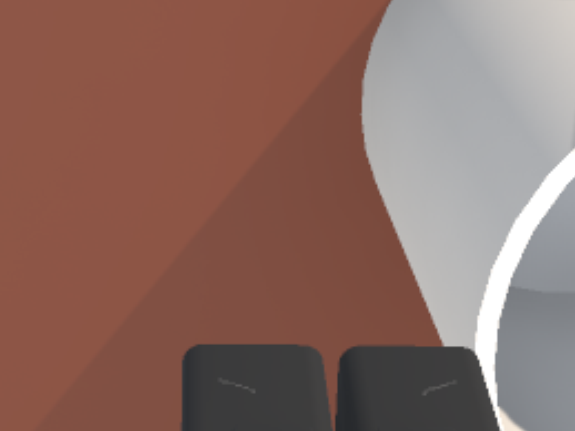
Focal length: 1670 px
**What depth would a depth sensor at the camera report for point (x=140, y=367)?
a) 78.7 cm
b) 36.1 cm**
b)

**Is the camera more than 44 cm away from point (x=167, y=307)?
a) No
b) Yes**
a)

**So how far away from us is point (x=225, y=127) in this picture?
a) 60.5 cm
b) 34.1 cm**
b)

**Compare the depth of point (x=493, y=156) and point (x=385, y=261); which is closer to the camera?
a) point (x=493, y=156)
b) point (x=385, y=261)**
a)

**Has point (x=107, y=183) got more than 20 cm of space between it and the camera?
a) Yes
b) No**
a)

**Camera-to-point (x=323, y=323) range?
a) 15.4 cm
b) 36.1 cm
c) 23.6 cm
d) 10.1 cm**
b)

